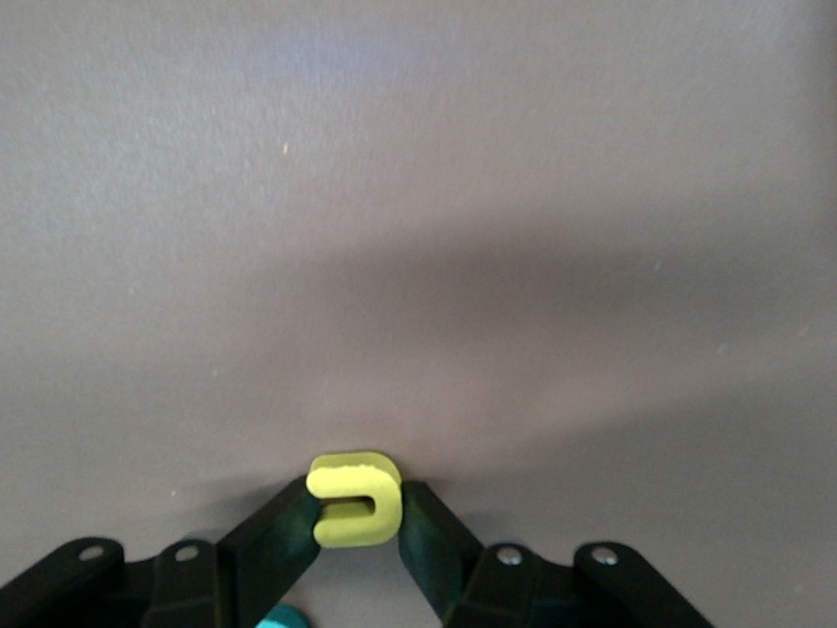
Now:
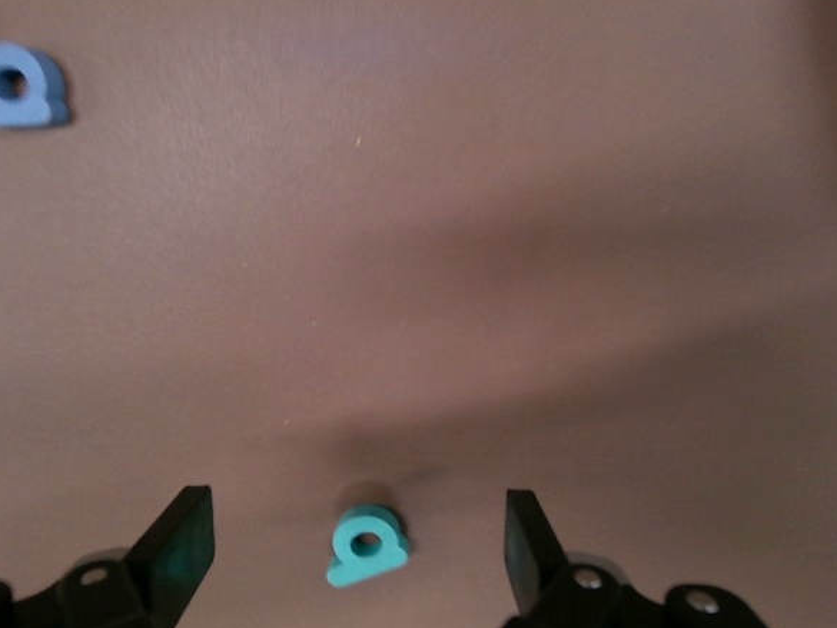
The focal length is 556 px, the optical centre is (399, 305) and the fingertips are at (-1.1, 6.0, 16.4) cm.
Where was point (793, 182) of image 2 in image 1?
[806, 241]
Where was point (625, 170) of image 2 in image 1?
[615, 211]
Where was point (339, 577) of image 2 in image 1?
out of view
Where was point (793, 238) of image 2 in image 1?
[802, 305]
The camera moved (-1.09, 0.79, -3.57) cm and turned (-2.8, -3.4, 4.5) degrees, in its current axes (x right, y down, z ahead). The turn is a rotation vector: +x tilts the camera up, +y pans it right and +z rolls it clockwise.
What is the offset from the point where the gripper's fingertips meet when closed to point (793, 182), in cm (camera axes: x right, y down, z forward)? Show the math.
In image 1: (806, 241)
Lens distortion: small
Without the rotation = (806, 241) rotated by (2.8, 3.4, -4.5) degrees = (855, 175)
Disparity in x = 855 - 793 = 62 px
Pixels from centre = 855 - 399 = 456 px
Depth = (focal length * move right - pixels from centre * move ahead) / disparity = (556 * (-1.09) - 456 * (-3.57)) / 62 = (-606.04 - (-1627.92)) / 62 = 1021.88 / 62 = 16.5 cm
Right of the camera = (x - centre x) * depth / focal length = (793 - 399) * 16.5 / 556 = 11.7 cm
Down from the camera = (y - centre y) * depth / focal length = (182 - 305) * 16.5 / 556 = -3.7 cm
Offset = (right, down, depth) - fingertips = (11.7, -3.7, 16.5) - (-1.1, 6.0, 16.4) = (12.8, -9.7, 0.1) cm
If I closed now, would that point be between the fingertips? no
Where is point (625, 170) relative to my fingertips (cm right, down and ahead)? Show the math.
In image 1: (615, 211)
Lens distortion: small, but the parallax is too slight for a reliable depth
Estimated depth ≈ 16.9 cm
Right of the camera = (x - centre x) * depth / focal length = (625 - 399) * 16.9 / 556 = 6.9 cm
Down from the camera = (y - centre y) * depth / focal length = (170 - 305) * 16.9 / 556 = -4.1 cm
Offset = (right, down, depth) - fingertips = (6.9, -4.1, 16.9) - (-1.1, 6.0, 16.4) = (8.0, -10.1, 0.5) cm
If I closed now, would that point be between the fingertips? no
